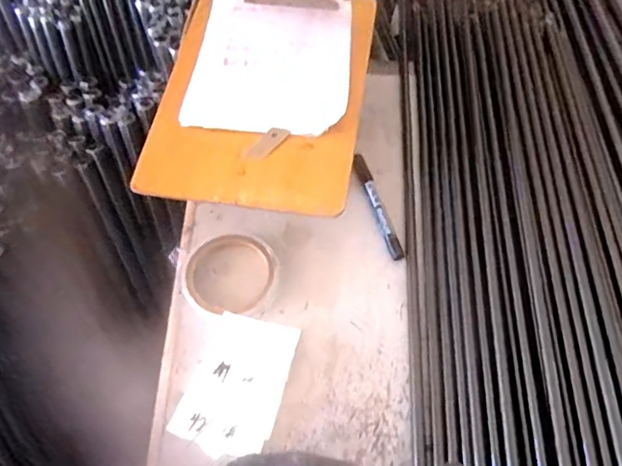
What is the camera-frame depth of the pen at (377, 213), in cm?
58.3
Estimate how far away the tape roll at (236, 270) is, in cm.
53.6
